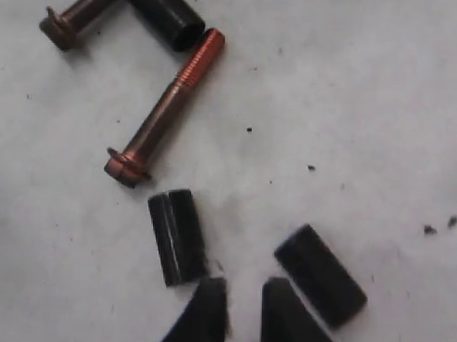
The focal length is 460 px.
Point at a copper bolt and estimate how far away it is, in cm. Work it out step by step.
Pixel: (126, 167)
Edge pixels: (115, 178), (221, 51)
Span in pixels = √((221 − 115)² + (178 − 51)²) = 165 px
Real span ≈ 6.6 cm
Depth = focal length × real span / span in pixels = 460 × 6.6 / 165 = 18.4 cm
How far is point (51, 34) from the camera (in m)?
0.182
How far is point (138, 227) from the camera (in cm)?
18.6
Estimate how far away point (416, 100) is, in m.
0.178
